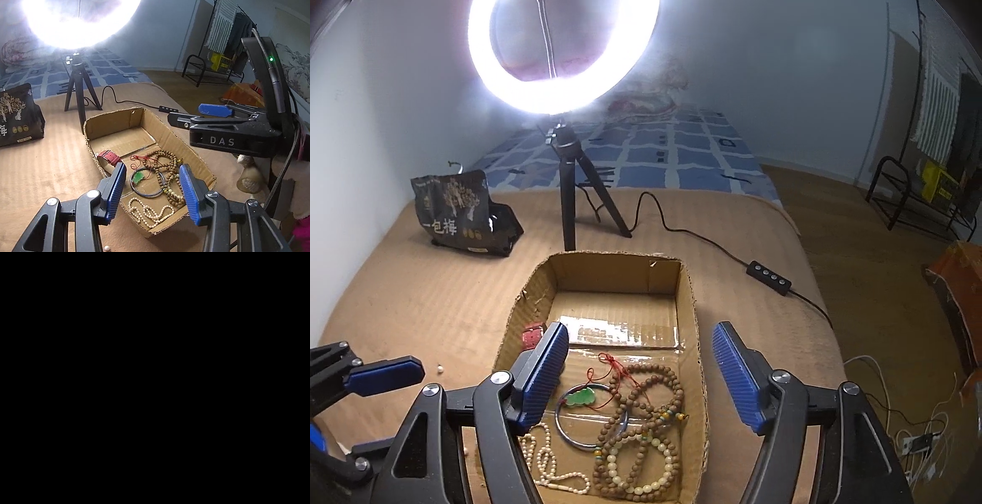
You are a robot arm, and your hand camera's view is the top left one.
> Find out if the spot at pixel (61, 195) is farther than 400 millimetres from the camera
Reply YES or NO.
NO
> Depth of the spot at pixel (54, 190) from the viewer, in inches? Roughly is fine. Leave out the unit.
8
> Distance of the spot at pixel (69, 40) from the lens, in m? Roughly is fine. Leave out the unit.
0.23
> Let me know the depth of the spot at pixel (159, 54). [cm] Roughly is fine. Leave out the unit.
181
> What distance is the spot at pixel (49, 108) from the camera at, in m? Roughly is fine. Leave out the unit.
0.37
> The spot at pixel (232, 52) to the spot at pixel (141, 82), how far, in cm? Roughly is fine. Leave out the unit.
201
